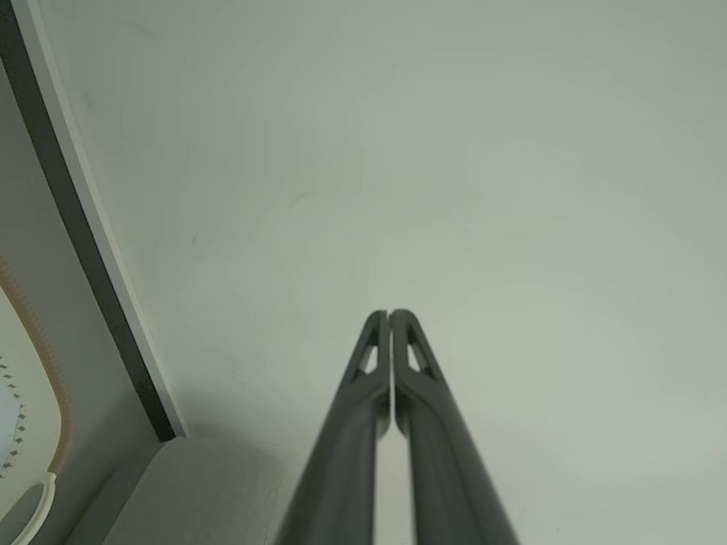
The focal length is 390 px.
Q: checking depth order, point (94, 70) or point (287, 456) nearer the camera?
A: The closer one is point (94, 70).
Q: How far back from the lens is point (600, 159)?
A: 20.2 in.
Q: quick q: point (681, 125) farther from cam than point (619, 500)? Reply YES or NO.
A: NO
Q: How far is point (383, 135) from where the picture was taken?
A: Maybe 20.5 in.
